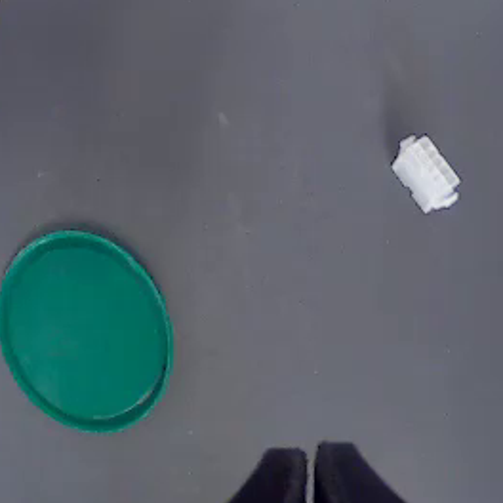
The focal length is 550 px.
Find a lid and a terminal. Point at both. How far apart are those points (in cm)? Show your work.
Lid: pixel (84, 328), depth ≈ 19.0 cm
Terminal: pixel (427, 172), depth ≈ 20.4 cm
Difference across the image ≈ 15.1 cm
Depth difference = 20.4 - 19.0 = 1.4 cm
Distance = √(difference across the image² + depth difference²) = √(15.1² + 1.4²) = 15.2 cm
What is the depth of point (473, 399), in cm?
19.8
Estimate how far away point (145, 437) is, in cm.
18.0
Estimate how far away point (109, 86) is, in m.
0.226
